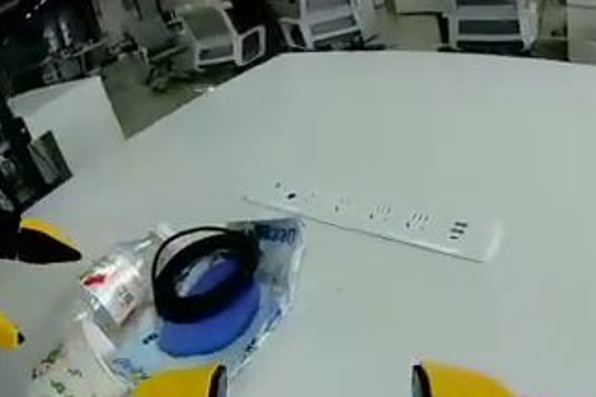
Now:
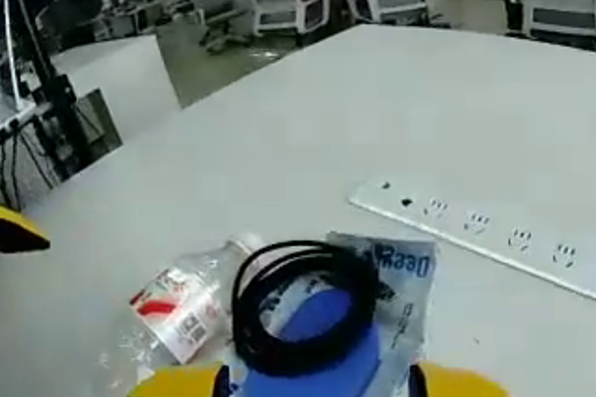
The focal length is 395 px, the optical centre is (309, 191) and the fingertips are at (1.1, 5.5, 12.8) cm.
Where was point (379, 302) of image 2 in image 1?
[259, 265]
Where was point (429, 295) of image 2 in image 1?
[295, 256]
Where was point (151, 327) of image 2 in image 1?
[94, 293]
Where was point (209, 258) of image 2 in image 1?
[136, 244]
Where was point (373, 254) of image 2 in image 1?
[254, 231]
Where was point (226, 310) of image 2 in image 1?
[148, 280]
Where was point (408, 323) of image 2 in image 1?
[279, 278]
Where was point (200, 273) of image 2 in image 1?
[129, 254]
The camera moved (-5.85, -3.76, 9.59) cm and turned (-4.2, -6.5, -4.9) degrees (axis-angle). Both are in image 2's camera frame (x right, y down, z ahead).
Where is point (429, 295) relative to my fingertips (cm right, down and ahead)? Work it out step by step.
In image 1: (295, 256)
Lens distortion: too large to triangulate
Depth by eye: about 25.1 cm
Right of the camera: about 8.0 cm
Down from the camera: about 7.0 cm
From the fingertips = (right, down, depth) - fingertips = (8.0, 7.0, 25.1) - (1.1, 5.5, 12.8) = (6.9, 1.5, 12.3) cm
If I closed now, would that point be between the fingertips? no
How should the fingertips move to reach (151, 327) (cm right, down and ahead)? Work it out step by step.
In image 1: (94, 293)
Lens distortion: large, but it has little effect on this depth
Without the rotation = (94, 293) rotated by (4.2, 6.5, 4.9) degrees = (145, 243)
Shift in y = 243 - 327 = -84 px
Pixels from centre = 243 - 191 = 52 px
Depth = (focal length * move down - pixels from centre * move ahead) / shift = (395 * (-3.76) - 52 * 9.59) / (-84) = (-1485.2 - 498.68) / (-84) = -1983.88 / (-84) = 23.6 cm
Right of the camera: about -10.6 cm
Down from the camera: about 9.1 cm
From the fingertips = (right, down, depth) - fingertips = (-10.6, 9.1, 23.6) - (1.1, 5.5, 12.8) = (-11.7, 3.6, 10.8) cm
If I closed now, would that point be between the fingertips? no
